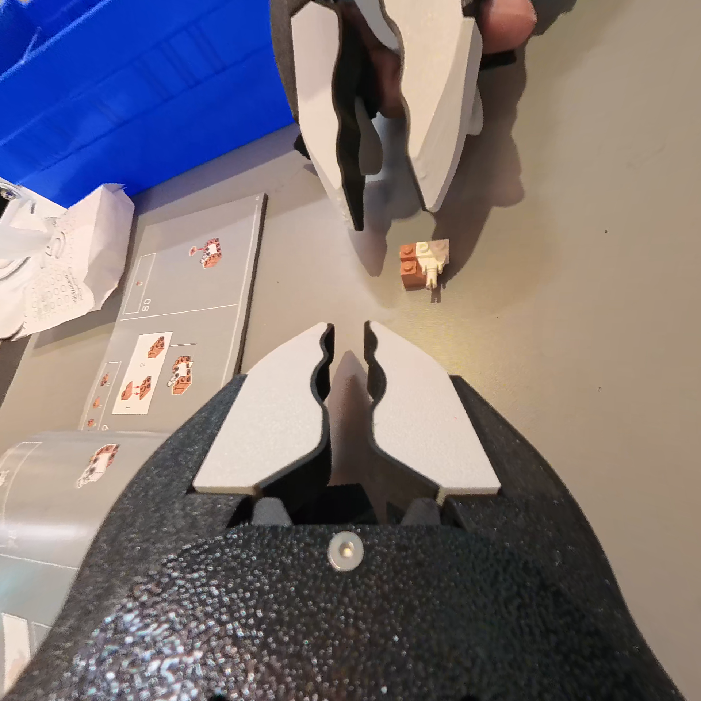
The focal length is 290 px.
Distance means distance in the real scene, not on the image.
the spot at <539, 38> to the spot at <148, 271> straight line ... 32.0 centimetres
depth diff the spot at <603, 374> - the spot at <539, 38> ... -6.4 centimetres
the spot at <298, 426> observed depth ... 7.6 centimetres
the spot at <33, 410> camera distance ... 23.9 centimetres
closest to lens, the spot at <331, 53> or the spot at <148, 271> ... the spot at <331, 53>
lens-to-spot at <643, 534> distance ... 10.3 centimetres
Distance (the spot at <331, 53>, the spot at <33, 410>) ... 32.6 centimetres
